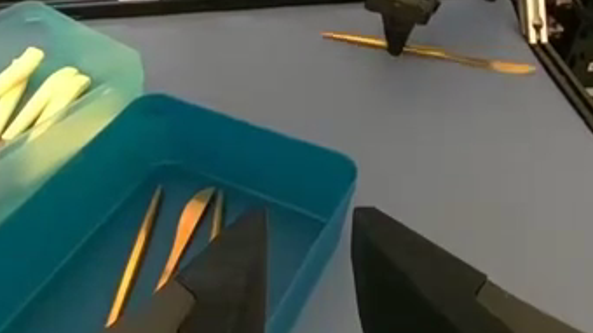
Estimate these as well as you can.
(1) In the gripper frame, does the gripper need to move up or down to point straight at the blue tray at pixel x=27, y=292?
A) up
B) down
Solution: B)
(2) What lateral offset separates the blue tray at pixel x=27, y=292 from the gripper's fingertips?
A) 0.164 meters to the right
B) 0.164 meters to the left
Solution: B)
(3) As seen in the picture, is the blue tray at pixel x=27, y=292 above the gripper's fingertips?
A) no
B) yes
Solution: A)
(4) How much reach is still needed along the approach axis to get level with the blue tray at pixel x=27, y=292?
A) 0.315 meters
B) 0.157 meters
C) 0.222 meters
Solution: C)
